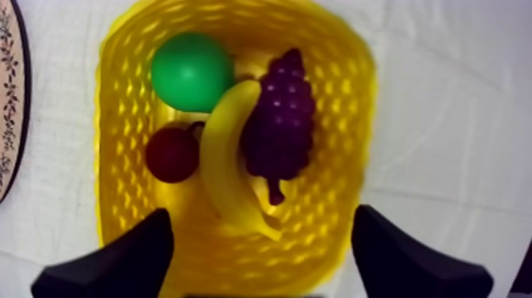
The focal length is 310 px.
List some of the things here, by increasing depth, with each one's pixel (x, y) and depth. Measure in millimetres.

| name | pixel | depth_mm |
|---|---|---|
| green ball | [191, 71] | 205 |
| purple grape bunch | [276, 140] | 240 |
| yellow banana | [226, 188] | 251 |
| yellow plastic basket | [316, 217] | 257 |

